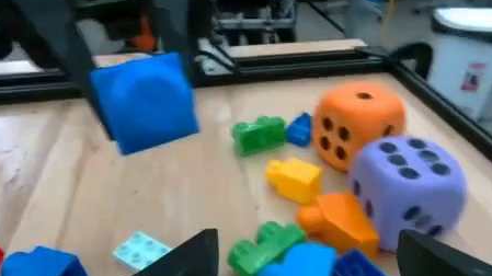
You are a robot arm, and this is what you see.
Coming at the blue block at pixel (141, 87) from the same side as the orange block at pixel (332, 219): is that the right or left in the camera image?
=> right
From the camera's view, which of the two is not the leftmost: the blue block at pixel (141, 87) or the green block at pixel (259, 136)?
=> the green block
Panning a tight window horizontally from the orange die at pixel (358, 114) toward the green block at pixel (259, 136): is that a pan to the left or right?
=> left
If you scatter-plot the objects' pixel coordinates on matplotlib's default y-up axes without inverting them, which of the green block at pixel (259, 136) or the orange block at pixel (332, 219) is plotted higher?
=> the orange block
